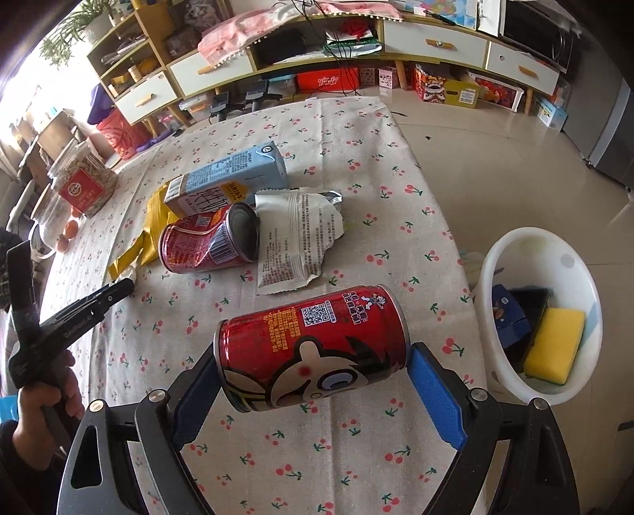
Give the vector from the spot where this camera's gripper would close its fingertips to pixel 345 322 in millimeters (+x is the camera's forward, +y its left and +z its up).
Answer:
(-28, -10, 18)

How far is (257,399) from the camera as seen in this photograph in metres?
0.10

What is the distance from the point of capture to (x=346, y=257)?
0.19m

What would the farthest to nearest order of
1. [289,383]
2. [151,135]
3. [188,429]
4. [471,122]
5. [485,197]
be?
[151,135] > [471,122] > [485,197] > [289,383] > [188,429]

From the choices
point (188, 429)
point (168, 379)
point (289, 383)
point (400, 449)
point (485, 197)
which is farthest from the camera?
point (485, 197)

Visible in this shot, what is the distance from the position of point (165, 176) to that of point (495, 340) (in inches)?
17.62

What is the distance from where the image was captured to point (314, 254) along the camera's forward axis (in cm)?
18.2

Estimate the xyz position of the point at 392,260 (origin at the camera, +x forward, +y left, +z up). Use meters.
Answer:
(0.188, -0.059, 0.015)

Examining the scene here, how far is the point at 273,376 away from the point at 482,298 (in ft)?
0.59

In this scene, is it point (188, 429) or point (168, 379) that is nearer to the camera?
point (188, 429)

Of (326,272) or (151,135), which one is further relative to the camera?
(151,135)

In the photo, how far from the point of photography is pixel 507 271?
0.26m

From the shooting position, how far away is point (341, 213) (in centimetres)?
20.7

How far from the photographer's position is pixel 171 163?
302 millimetres

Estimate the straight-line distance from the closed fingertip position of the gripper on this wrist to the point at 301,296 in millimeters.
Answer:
63

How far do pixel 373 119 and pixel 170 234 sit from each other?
0.918 feet

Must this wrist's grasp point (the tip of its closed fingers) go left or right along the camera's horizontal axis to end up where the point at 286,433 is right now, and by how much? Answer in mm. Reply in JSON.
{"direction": "left", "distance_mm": 24}

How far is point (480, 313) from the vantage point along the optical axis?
17.2 cm

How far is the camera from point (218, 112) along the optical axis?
810 mm

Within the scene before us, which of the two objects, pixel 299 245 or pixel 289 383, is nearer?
pixel 289 383

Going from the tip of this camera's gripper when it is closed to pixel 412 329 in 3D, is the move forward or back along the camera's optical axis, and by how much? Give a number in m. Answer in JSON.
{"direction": "forward", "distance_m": 0.038}

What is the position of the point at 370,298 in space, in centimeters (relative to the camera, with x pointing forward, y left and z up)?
(10.8, -2.3, -0.9)

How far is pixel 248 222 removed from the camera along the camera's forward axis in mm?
189

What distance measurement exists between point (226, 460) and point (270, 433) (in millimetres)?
50

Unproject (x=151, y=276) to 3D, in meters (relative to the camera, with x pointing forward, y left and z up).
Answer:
(0.223, 0.183, 0.003)

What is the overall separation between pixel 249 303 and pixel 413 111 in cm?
98.8

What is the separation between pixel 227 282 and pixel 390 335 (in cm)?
15.2
